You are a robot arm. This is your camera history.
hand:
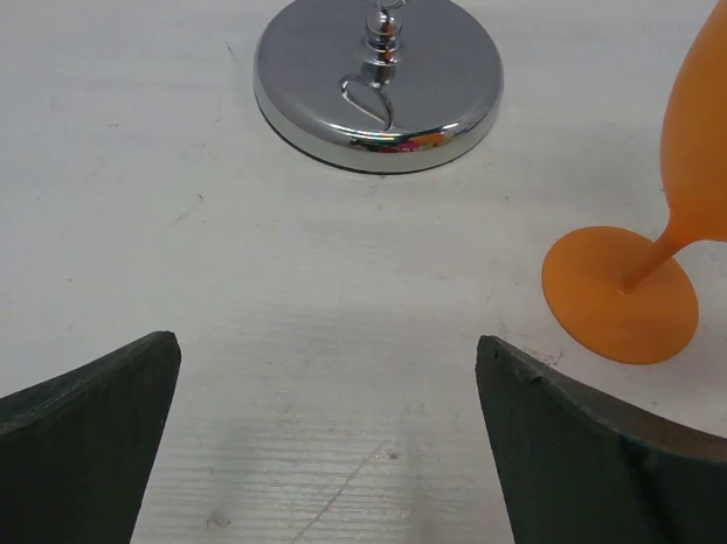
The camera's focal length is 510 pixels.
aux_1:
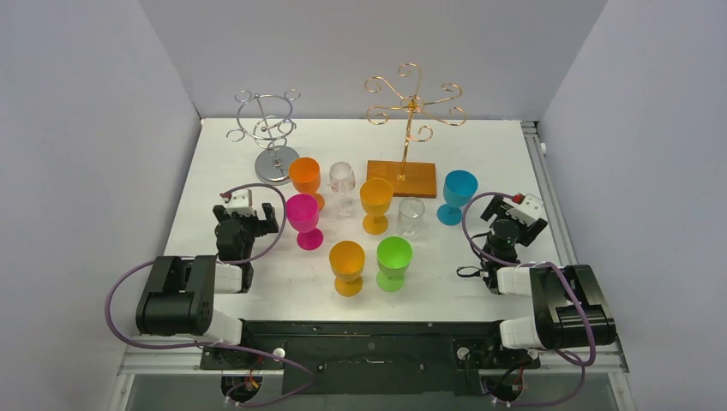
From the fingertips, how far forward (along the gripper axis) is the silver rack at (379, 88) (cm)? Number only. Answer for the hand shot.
18.0

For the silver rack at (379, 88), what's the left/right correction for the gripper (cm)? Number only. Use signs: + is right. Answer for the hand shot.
+2.3

